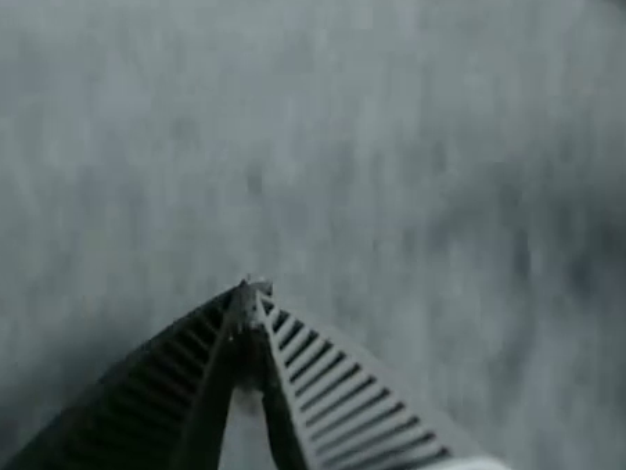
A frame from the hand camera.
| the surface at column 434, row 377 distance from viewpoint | 18.3 cm. |
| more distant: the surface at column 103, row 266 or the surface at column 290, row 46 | The surface at column 290, row 46. |
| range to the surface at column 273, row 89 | 25.0 cm. |
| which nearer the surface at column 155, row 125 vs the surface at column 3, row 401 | The surface at column 3, row 401. |
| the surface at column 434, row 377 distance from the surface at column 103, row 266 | 11.4 cm. |
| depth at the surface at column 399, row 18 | 26.7 cm. |
